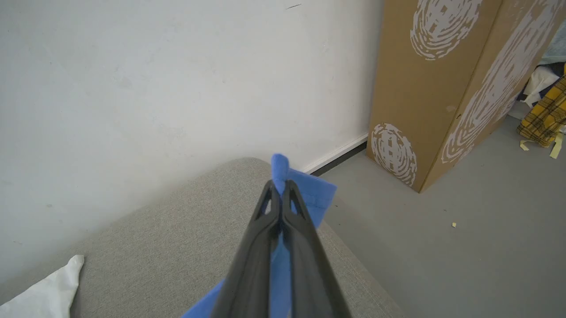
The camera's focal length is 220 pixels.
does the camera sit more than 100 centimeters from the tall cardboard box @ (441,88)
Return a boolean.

False

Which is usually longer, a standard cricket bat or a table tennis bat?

A cricket bat

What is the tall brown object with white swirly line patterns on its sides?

A cardboard box

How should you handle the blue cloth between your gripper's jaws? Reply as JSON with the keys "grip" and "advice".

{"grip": "gentle but secure", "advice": "Pinch the fabric without tugging hard, and move slowly so it doesn't slip or snag."}

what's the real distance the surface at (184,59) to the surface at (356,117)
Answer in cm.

58.7

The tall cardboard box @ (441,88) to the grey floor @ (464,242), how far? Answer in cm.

43.0

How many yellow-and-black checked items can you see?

One

